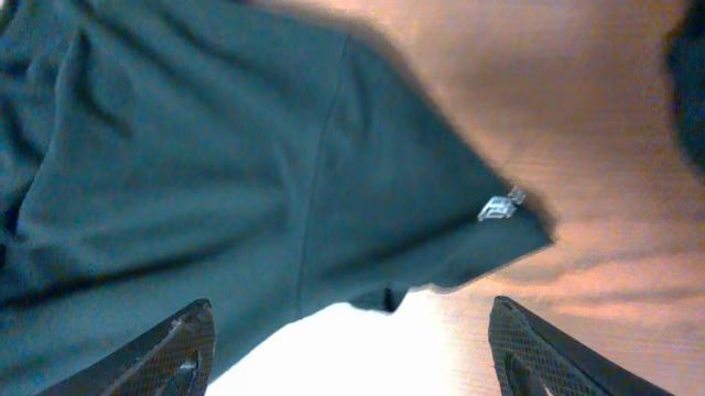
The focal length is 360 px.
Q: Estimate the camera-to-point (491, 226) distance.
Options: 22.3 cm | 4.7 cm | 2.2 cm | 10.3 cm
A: 22.3 cm
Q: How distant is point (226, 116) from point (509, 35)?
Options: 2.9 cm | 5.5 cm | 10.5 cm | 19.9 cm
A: 19.9 cm
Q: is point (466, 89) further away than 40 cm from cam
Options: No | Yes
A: No
